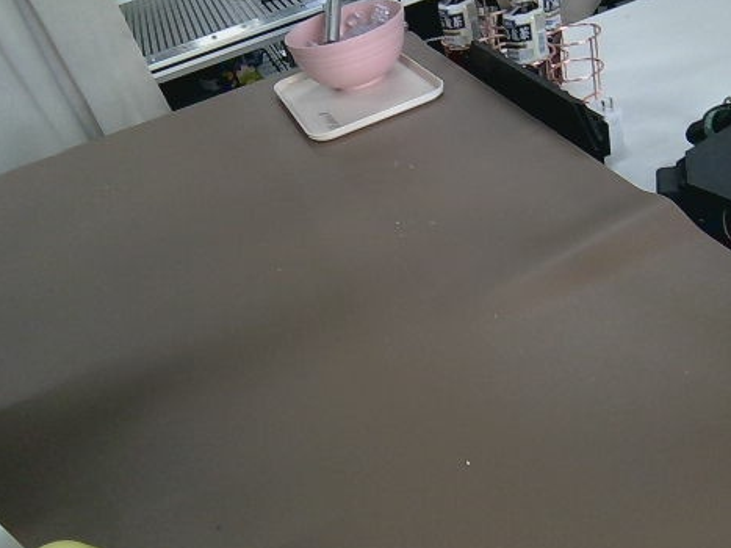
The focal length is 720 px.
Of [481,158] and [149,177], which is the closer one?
[481,158]

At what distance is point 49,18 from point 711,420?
1747 mm

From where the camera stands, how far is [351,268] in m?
0.775

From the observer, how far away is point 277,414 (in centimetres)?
62.7

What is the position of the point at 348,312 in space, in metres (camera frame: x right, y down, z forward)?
(-0.017, 0.038, 0.715)

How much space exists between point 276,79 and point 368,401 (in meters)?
0.901

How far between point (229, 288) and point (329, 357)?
197 millimetres

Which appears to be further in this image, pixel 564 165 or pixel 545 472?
pixel 564 165

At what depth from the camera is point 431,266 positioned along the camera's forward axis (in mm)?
735

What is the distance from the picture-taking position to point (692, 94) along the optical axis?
109.3 cm

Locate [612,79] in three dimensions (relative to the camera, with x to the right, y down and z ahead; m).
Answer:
(0.422, -0.333, 1.216)

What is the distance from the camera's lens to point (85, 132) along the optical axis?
1914 mm

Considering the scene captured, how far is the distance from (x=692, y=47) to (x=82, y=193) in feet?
3.421

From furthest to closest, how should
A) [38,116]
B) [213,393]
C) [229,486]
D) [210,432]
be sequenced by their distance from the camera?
[38,116], [213,393], [210,432], [229,486]

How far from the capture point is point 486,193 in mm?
821

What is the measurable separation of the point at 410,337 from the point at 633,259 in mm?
217

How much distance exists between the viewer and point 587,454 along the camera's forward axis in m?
0.494

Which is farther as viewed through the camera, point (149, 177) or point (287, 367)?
point (149, 177)

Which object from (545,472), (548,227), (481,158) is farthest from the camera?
(481,158)

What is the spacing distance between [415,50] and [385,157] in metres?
0.381

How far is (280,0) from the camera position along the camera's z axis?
2.039 m

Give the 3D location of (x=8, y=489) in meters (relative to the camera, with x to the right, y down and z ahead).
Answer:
(-0.309, 0.187, 0.649)

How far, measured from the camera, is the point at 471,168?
0.877 metres
